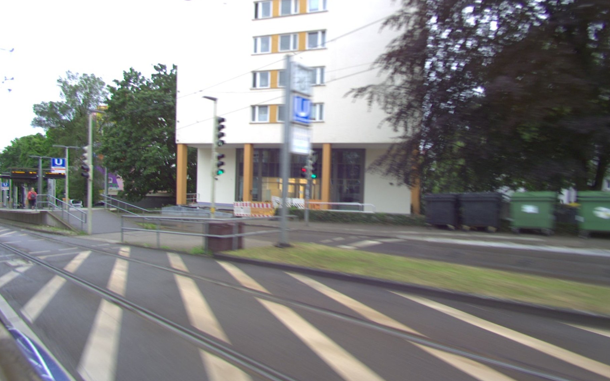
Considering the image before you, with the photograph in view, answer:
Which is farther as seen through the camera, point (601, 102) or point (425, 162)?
point (425, 162)

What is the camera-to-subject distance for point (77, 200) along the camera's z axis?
1899 inches

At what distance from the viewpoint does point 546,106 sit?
11428mm

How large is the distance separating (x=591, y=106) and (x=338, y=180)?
17783 mm

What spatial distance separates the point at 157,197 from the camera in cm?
4793

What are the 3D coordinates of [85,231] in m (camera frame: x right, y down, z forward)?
(-10.24, 1.87, 15.46)

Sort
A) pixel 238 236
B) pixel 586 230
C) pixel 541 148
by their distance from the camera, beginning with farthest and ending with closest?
pixel 541 148
pixel 586 230
pixel 238 236

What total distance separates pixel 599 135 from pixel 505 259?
8.67 meters

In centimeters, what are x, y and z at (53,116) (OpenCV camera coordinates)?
(-3137, -899, 4129)

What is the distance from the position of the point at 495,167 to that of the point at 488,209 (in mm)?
4468

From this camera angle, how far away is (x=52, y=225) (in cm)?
1780

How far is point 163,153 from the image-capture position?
33444 mm

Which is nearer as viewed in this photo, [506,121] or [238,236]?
[238,236]

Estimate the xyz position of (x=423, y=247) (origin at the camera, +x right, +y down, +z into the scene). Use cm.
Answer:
(363, 171, 1025)

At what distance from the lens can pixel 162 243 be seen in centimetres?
1178

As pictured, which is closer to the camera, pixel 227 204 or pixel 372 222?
pixel 372 222

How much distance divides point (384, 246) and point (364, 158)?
17.3m

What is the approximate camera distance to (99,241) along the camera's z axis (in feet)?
41.7

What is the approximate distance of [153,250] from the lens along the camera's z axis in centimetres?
1017

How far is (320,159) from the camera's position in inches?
1261

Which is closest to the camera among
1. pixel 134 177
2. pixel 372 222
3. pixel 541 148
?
pixel 541 148

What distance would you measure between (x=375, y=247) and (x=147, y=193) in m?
36.2

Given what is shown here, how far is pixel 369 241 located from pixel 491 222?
4251 millimetres
